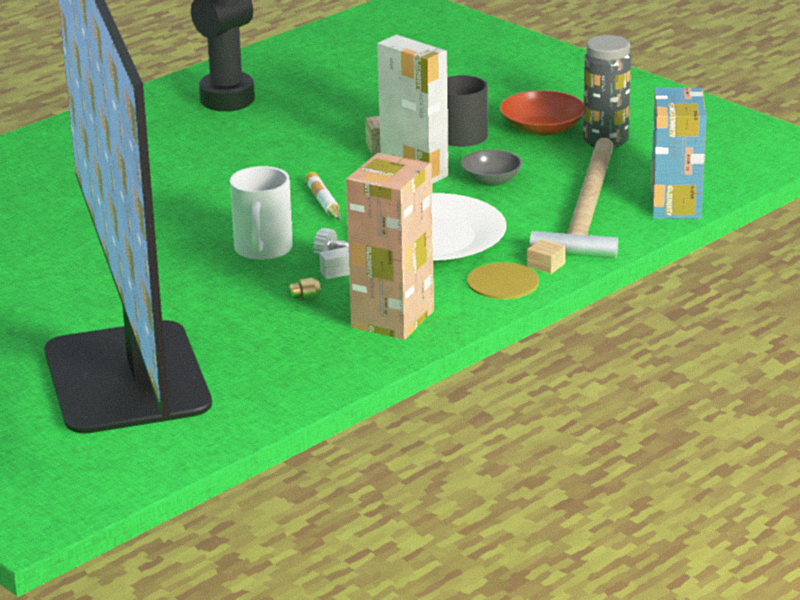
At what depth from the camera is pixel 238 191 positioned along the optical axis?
113.67 inches

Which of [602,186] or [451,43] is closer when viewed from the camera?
[602,186]

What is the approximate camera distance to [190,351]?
2699 mm

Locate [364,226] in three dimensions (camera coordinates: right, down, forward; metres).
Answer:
(-0.042, -0.087, 2.683)

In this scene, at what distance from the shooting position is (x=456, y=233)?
296.7cm

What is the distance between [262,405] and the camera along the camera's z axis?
8.552ft

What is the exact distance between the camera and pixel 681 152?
2.952 m

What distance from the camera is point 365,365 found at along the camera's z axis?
8.797 ft

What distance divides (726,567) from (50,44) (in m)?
2.822

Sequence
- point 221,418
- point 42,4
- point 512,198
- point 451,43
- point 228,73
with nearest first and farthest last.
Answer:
point 221,418
point 512,198
point 228,73
point 451,43
point 42,4

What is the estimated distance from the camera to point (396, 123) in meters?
3.101

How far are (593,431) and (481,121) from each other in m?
1.199

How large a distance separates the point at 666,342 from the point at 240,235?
1.802 m

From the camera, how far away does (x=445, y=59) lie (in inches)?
119.77

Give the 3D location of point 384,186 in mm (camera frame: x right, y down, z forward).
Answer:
(-18, -132, 2644)

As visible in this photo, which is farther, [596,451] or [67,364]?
[596,451]

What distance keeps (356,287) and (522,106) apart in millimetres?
662
